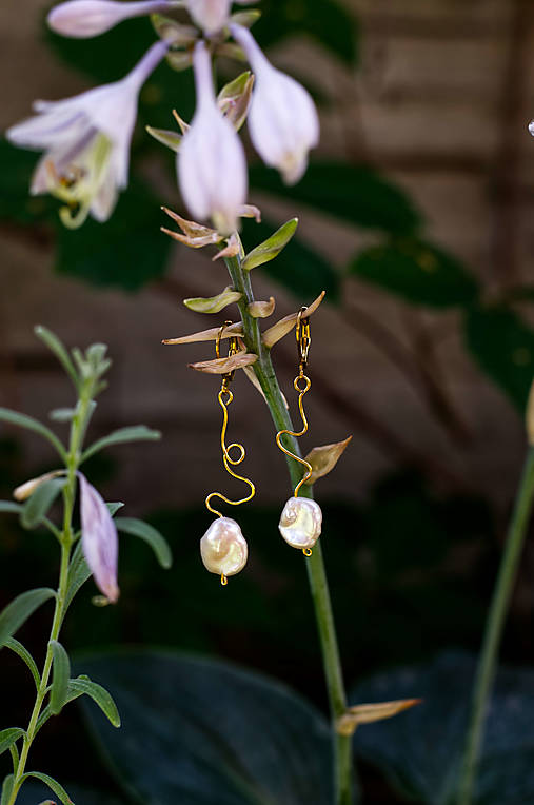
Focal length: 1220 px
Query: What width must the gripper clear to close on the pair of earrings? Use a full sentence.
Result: Width-wise, the pair of earrings comes in at 21 mm.
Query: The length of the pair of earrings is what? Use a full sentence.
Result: Tip to tip, the pair of earrings measures about 61 mm.
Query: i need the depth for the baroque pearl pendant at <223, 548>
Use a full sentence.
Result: The estimated depth of the baroque pearl pendant at <223, 548> from the camera is 261 mm.
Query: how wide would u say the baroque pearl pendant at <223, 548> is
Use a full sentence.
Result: The real width of the baroque pearl pendant at <223, 548> is roughly 10 mm.
